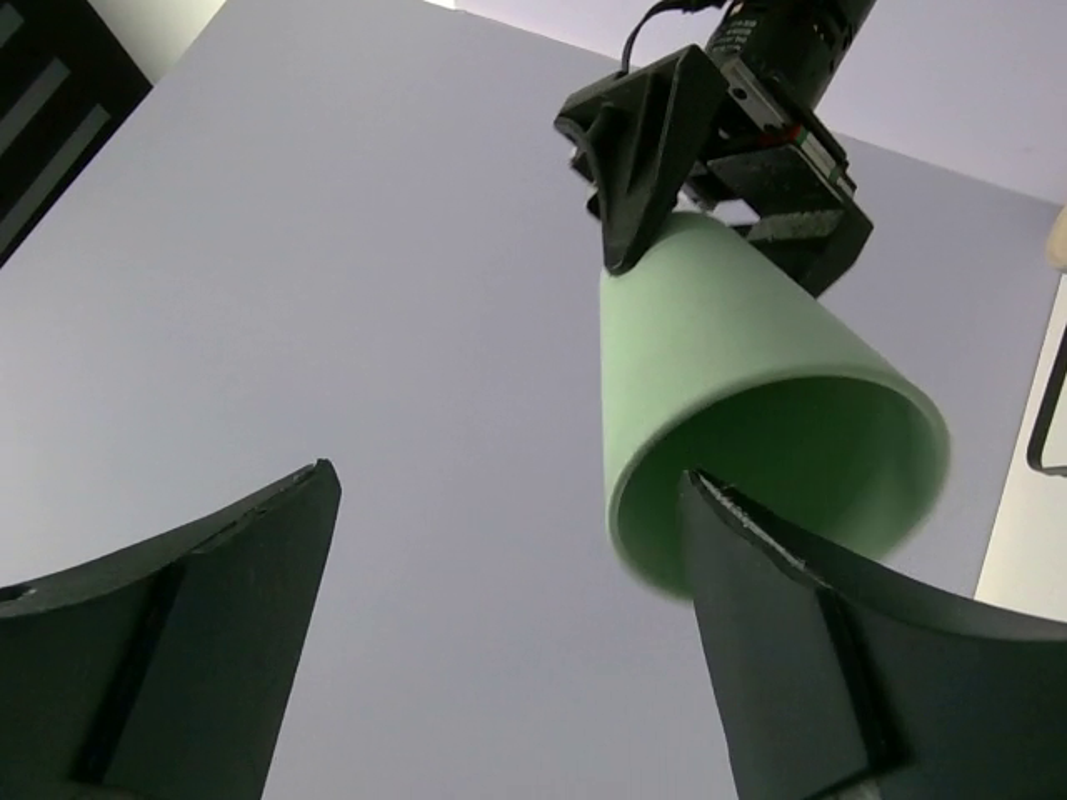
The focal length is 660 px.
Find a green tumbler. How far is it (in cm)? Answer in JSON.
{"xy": [736, 379], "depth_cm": 14.8}
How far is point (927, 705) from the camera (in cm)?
5.7
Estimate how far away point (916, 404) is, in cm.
15.4
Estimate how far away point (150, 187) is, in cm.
80.8
